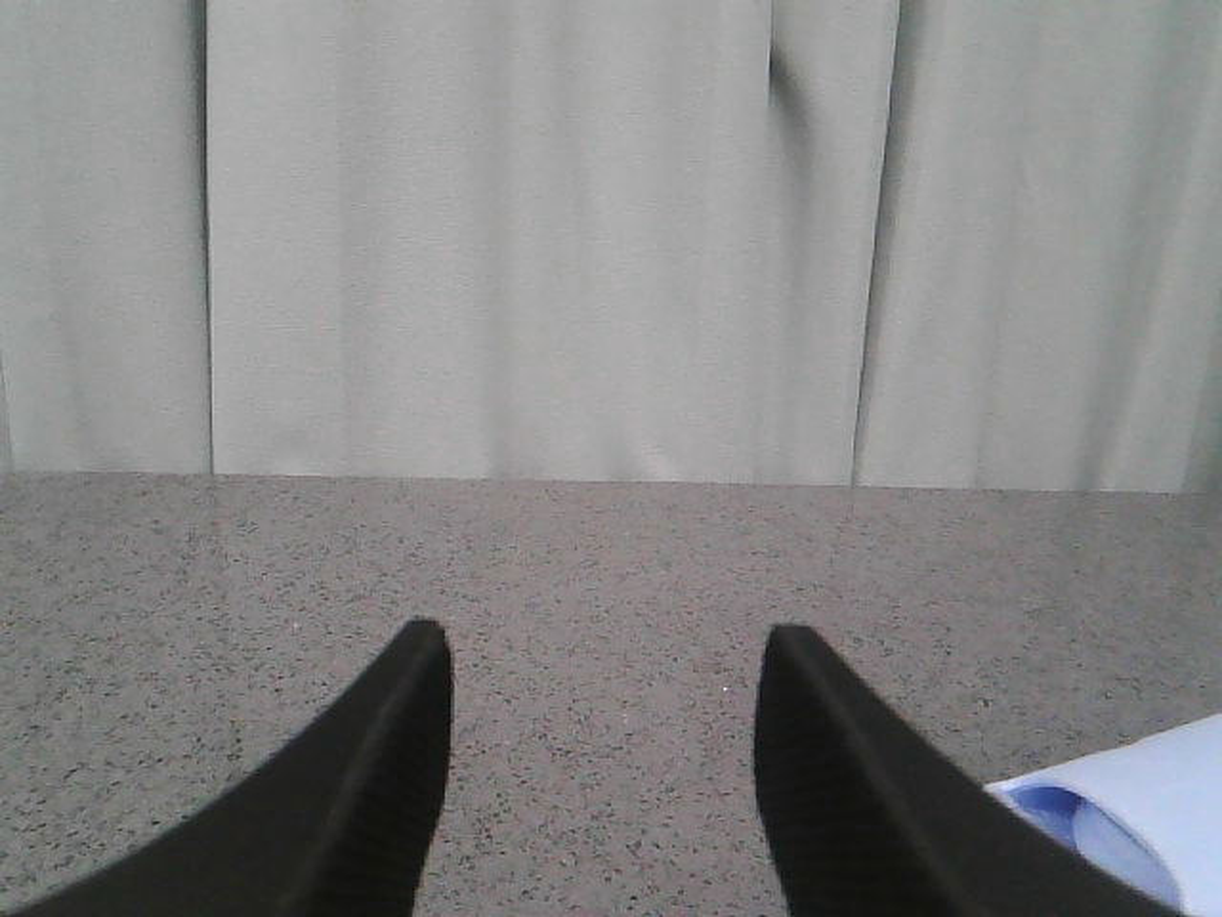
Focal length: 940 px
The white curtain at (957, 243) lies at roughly 25 in from the camera.
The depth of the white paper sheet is 12 in.
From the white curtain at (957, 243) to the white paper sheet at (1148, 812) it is 17 in.
